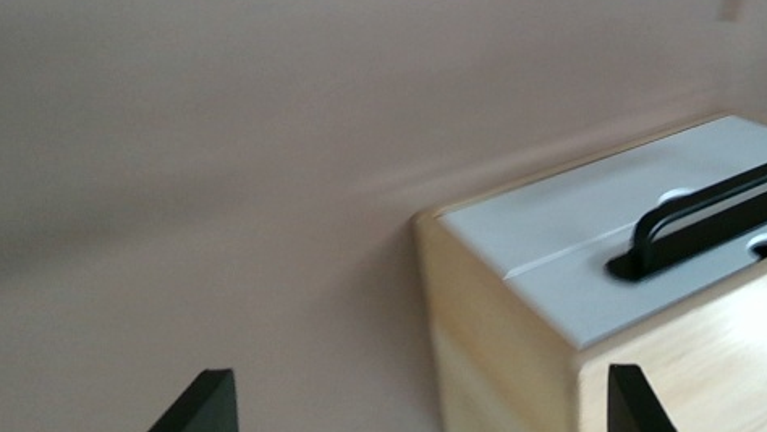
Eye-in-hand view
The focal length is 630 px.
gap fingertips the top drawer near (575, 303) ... 22.2 cm
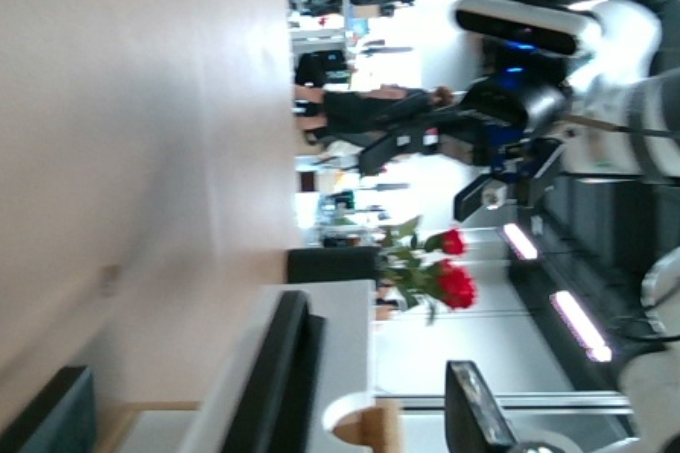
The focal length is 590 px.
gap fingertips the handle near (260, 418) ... 5.9 cm
